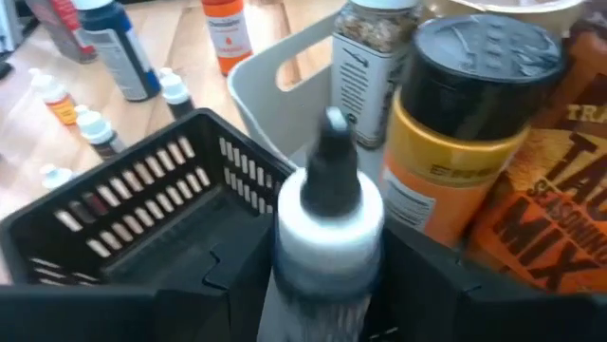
Going from the bottom of the image toward the top, which do you get to later: the black-lidded orange jar at x=455, y=123 or the seasoning packet at x=556, y=199?
a) the black-lidded orange jar
b) the seasoning packet
a) the black-lidded orange jar
Does a band rising from the image's bottom edge touch the seasoning packet at x=556, y=199 before it touches the black-lidded orange jar at x=455, y=123?
a) no
b) yes
b) yes
After releasing the small dropper bottle at x=329, y=203, which way in the camera image should the wrist move to get to the seasoning packet at x=556, y=199, left or right?
a) left
b) right
b) right
Suppose the black basket at x=143, y=219 gets bumped leftward in the photo. Does that move it toward the centre?
a) no
b) yes
a) no
For the black-lidded orange jar at x=455, y=123 to be deleted by the crop, which half of the frame should be trimmed off, left or right?
a) left
b) right
b) right
To set a cup at the far right of the pair in the image, next to which object should it go, the black-lidded orange jar at x=455, y=123 or the seasoning packet at x=556, y=199?
a) the seasoning packet
b) the black-lidded orange jar
a) the seasoning packet
